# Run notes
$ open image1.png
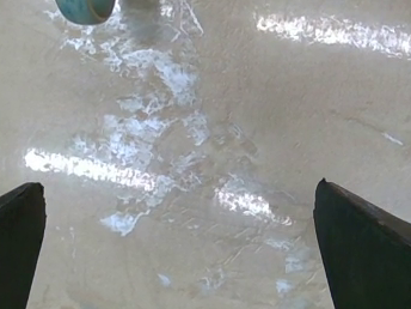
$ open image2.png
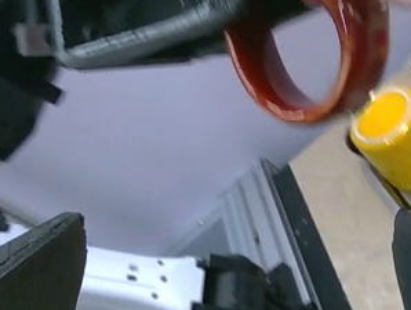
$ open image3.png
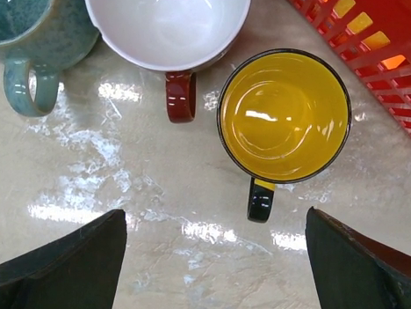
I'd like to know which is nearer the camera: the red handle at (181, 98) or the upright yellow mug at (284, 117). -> red handle
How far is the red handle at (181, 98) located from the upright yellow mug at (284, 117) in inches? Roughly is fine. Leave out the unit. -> 4
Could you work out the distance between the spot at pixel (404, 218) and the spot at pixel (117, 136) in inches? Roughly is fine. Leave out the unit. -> 11
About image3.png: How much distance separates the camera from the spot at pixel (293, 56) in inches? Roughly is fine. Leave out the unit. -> 9
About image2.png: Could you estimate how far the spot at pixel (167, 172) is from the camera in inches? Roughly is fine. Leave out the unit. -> 32
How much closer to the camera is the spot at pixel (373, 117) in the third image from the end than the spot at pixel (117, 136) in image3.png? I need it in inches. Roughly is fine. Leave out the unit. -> 2
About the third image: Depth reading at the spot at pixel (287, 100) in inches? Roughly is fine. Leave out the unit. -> 12
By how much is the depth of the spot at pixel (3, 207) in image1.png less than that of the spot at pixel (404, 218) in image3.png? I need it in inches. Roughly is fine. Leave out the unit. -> 8
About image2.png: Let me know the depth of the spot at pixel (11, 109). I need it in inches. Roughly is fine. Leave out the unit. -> 12
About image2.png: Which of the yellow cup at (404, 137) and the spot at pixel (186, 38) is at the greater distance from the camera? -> yellow cup at (404, 137)
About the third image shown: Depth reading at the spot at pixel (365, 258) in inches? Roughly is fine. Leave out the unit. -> 3
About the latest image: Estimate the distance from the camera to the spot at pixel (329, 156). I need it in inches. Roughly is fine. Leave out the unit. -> 9
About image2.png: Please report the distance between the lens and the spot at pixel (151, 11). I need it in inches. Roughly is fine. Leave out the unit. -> 6
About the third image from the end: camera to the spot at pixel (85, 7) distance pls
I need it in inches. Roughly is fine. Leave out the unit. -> 9
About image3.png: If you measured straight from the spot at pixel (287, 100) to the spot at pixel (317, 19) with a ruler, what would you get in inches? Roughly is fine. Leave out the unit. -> 3
